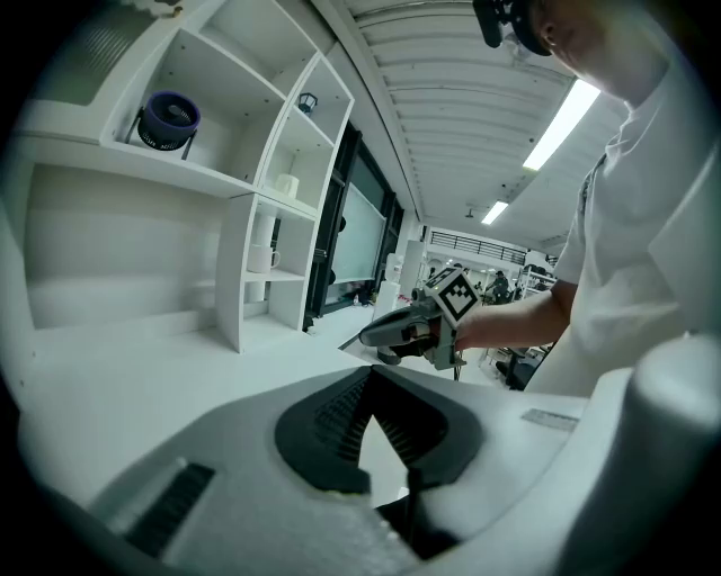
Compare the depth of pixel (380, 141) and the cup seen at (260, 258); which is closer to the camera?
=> the cup seen at (260, 258)
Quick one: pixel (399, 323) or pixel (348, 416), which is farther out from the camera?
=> pixel (399, 323)
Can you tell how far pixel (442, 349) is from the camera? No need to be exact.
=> approx. 25 cm
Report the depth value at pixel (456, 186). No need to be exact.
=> approx. 274 cm
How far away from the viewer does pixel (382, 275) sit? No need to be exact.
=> approx. 365 cm
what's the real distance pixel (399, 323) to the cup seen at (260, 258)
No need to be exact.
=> approx. 52 cm
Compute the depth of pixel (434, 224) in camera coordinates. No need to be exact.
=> approx. 480 cm
